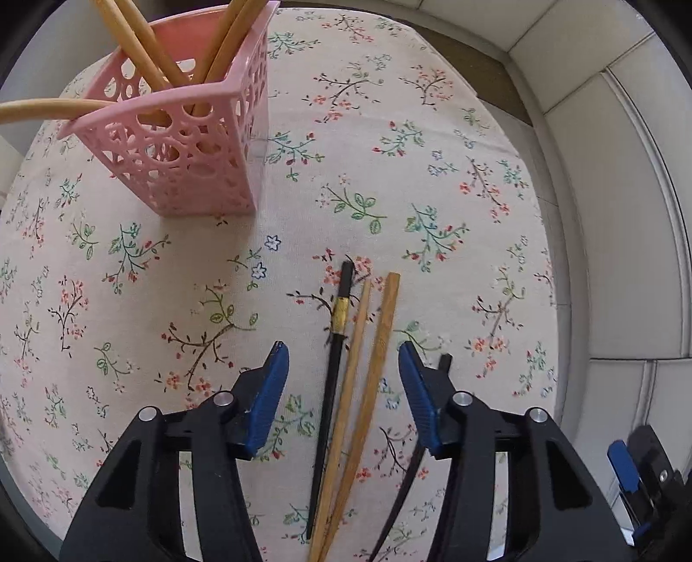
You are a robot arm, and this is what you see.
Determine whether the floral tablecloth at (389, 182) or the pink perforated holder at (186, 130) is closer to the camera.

the pink perforated holder

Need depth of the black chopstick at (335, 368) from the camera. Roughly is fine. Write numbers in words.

fifteen centimetres

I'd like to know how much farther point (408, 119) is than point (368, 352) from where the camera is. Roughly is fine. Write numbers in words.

three centimetres

